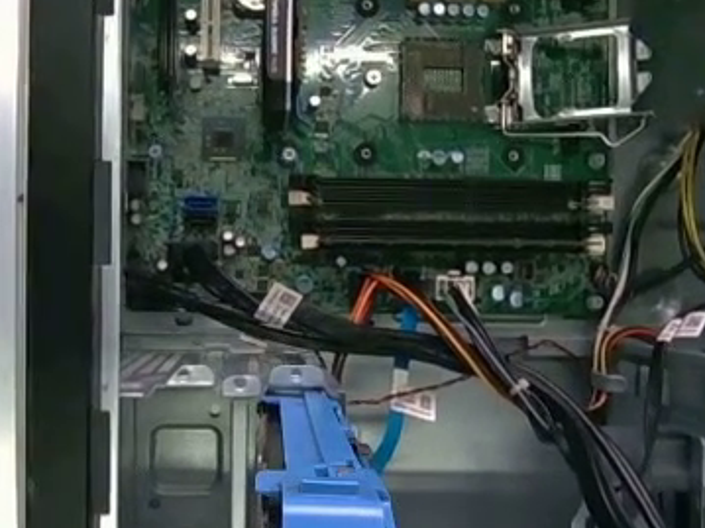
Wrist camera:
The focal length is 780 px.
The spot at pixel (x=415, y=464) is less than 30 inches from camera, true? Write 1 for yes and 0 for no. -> 1
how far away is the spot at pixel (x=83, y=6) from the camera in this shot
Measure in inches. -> 8.9 inches
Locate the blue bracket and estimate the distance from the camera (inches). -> (x=328, y=517), 5.0 inches
